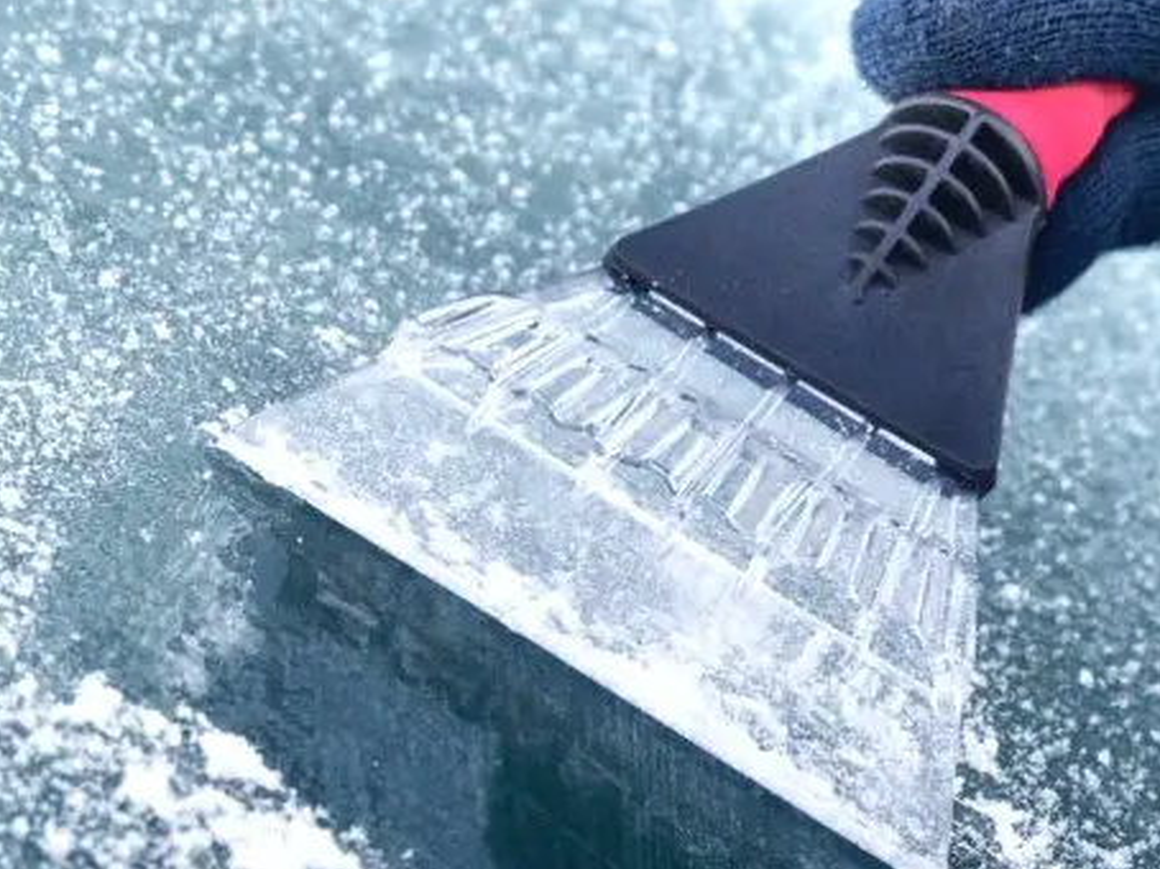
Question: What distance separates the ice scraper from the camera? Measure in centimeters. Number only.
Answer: 40.6

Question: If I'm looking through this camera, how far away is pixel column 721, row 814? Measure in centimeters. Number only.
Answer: 36.0

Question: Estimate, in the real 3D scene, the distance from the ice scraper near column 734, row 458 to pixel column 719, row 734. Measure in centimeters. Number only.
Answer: 5.1

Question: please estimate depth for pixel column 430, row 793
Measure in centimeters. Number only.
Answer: 34.5

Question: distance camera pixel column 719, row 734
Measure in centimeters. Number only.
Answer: 36.6

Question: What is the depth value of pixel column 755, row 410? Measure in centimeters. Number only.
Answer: 41.7

